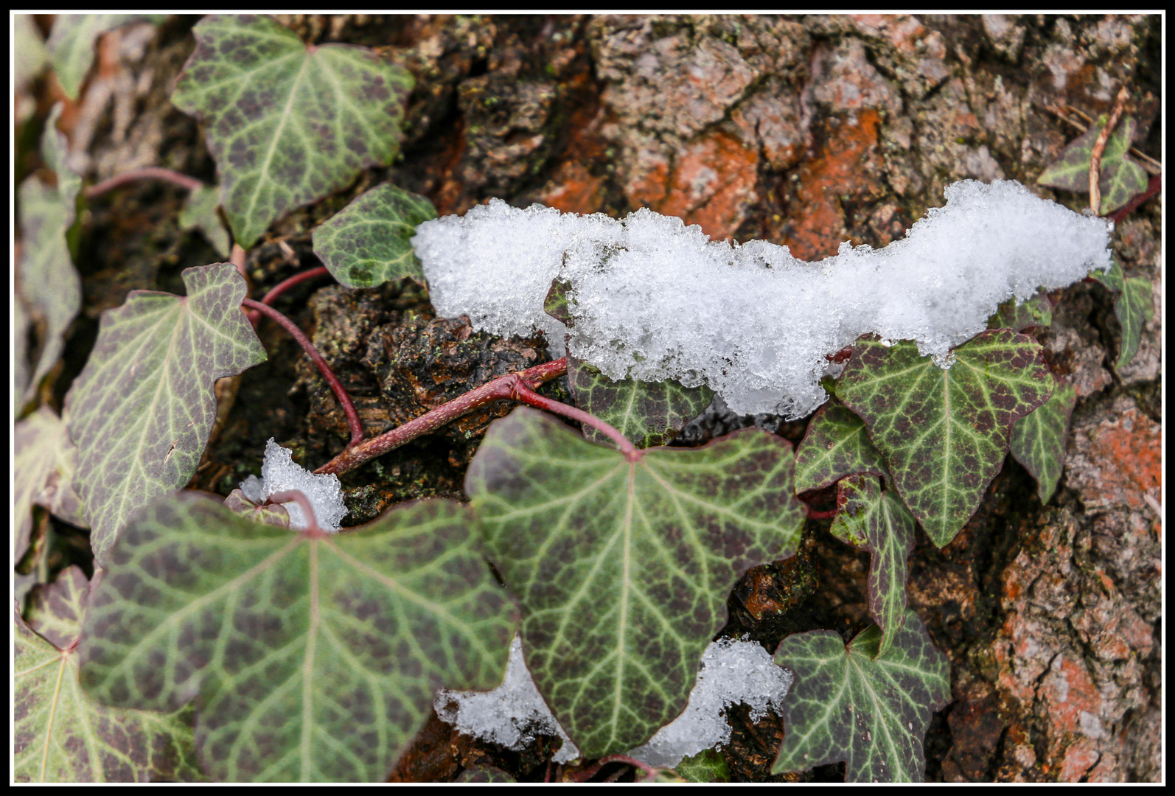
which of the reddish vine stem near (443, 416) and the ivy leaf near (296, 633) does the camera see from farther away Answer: the reddish vine stem
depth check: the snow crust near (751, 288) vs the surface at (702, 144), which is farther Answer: the surface at (702, 144)
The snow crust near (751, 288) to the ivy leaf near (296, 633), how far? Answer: 7.5 centimeters
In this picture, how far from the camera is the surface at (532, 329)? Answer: 12.8 centimeters
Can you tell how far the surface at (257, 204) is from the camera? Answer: 14.0 centimeters
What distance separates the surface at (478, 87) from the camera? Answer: 15.0 centimeters
